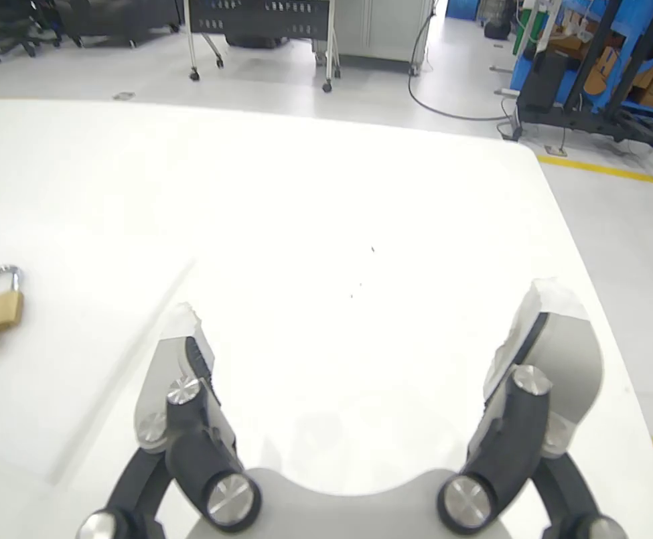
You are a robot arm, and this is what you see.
[request] Report the depth value at the surface at [86, 335]. Round it.
[reply] 10 inches
[request] The surface at [39, 70] farther than the surface at [27, 127] by? Round it.
[reply] 97 inches
[request] Taking the surface at [90, 450] as the reference, how far behind it is the surface at [75, 251] in depth? Round it.
[reply] 5 inches
